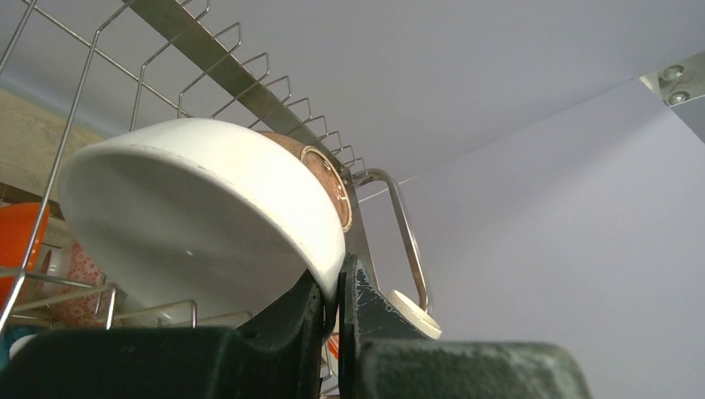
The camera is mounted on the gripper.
Question: Between the spot at pixel x=89, y=362 and the spot at pixel x=621, y=237, which is at greater depth?
Answer: The spot at pixel x=621, y=237.

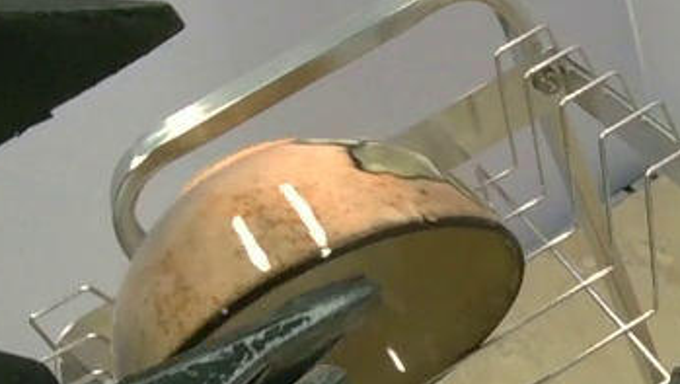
Question: Between the spot at pixel x=104, y=30 and the spot at pixel x=76, y=375, which is at greater depth?
Answer: The spot at pixel x=76, y=375.

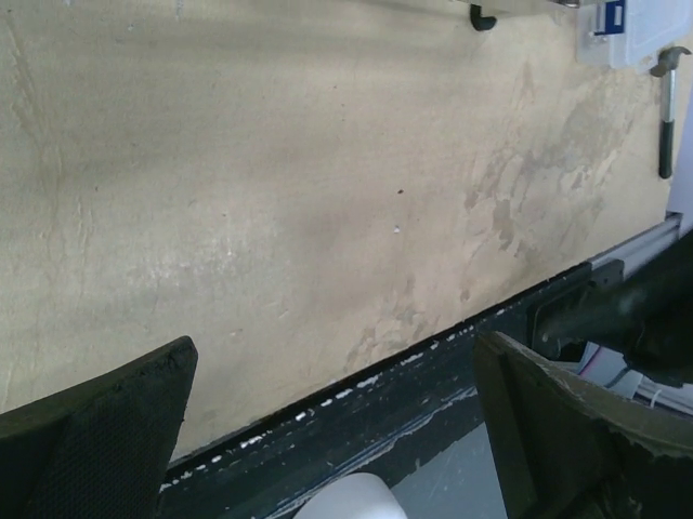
Question: Between the spot at pixel x=23, y=144 and the spot at pixel x=167, y=381, which is at greater depth?
Answer: The spot at pixel x=23, y=144.

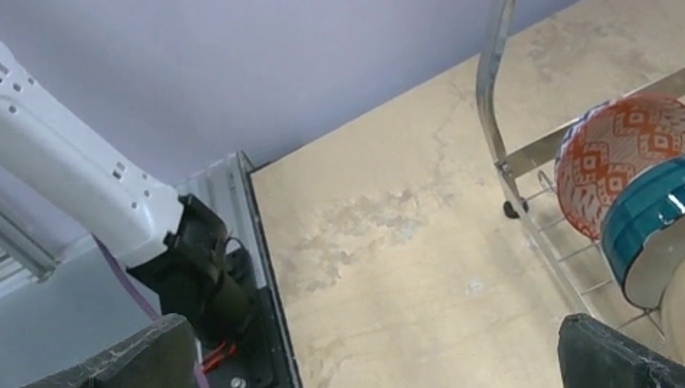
Question: Between the spot at pixel x=492, y=125 and the spot at pixel x=46, y=332, which is at greater depth?
Answer: The spot at pixel x=46, y=332.

